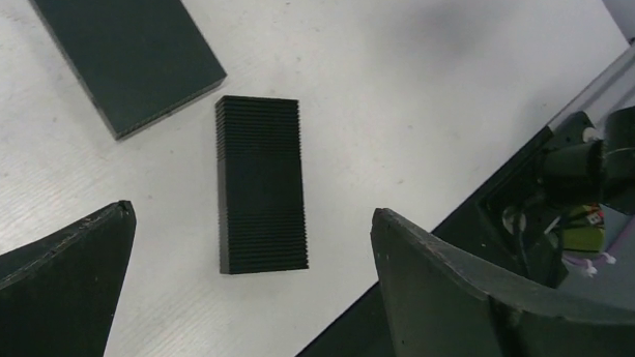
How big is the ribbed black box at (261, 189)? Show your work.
True size ≈ 13.7 cm
Edges: (258, 98), (264, 271)
Size in pixels = √((264 - 258)² + (271 - 98)²) = 173 px
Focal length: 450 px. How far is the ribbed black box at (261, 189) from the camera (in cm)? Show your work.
Distance = focal length × true size / size in pixels = 450 × 13.7 / 173 = 35.6 cm
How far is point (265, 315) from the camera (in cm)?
36.4
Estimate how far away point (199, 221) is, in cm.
35.9
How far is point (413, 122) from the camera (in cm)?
44.6
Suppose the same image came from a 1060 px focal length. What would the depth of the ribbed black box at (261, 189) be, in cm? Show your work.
Distance = focal length × true size / size in pixels = 1060 × 13.7 / 173 = 83.9 cm
